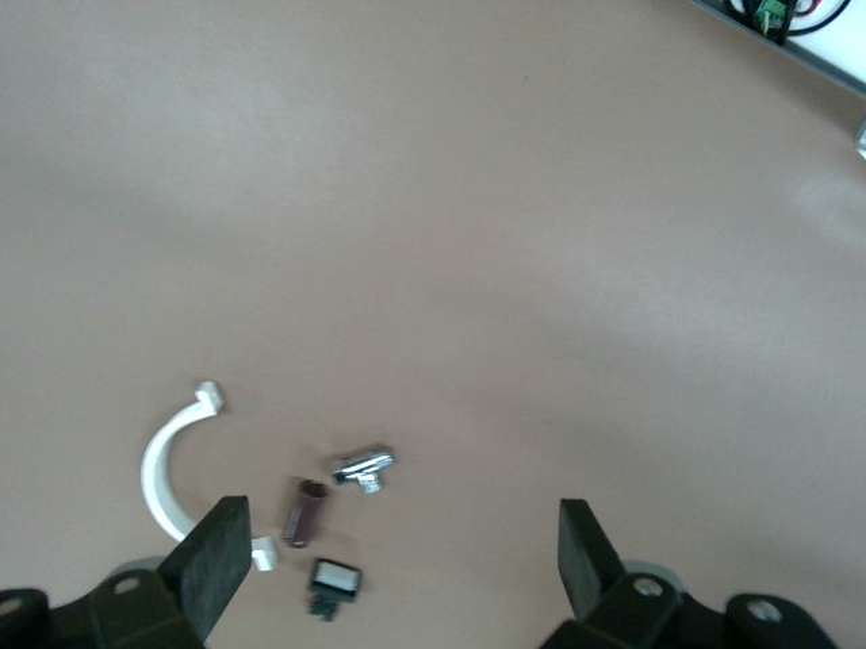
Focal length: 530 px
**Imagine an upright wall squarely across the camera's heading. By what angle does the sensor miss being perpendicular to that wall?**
12°

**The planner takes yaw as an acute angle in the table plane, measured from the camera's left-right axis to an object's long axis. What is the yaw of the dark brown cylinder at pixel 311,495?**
70°

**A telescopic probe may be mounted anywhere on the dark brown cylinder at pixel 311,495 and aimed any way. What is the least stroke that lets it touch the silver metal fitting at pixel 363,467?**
0.6 inches

